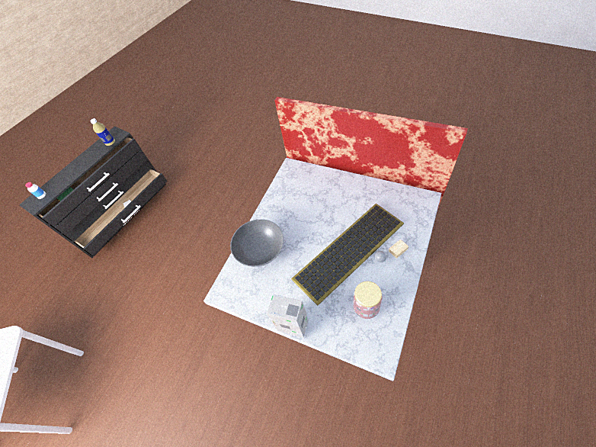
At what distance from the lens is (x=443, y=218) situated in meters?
2.092

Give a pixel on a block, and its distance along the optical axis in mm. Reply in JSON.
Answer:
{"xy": [398, 249], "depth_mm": 1153}

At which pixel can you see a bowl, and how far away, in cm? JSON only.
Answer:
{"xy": [257, 242], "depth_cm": 126.0}

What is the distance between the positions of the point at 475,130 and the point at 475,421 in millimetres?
1884

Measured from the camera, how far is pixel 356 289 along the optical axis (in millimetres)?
997

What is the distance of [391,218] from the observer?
4.034ft

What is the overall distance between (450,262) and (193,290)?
1522 mm

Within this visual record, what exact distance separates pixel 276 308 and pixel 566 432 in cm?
146.8

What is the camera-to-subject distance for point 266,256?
4.013ft

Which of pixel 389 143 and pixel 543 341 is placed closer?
pixel 389 143

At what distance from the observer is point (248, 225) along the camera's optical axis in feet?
4.115

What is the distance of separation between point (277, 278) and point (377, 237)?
1.255ft

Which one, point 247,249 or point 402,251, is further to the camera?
point 247,249

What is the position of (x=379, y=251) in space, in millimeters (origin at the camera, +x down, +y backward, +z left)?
(95, -1145, -275)

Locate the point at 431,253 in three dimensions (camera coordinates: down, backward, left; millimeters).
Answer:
(177, -1974, -781)

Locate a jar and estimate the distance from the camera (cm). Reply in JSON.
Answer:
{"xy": [367, 300], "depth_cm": 97.6}

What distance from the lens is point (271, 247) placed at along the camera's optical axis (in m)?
1.241

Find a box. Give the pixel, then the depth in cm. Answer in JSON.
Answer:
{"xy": [288, 315], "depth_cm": 92.0}

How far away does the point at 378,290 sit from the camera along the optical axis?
3.241ft

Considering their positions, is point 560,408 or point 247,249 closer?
point 247,249

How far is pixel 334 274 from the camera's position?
1138 mm
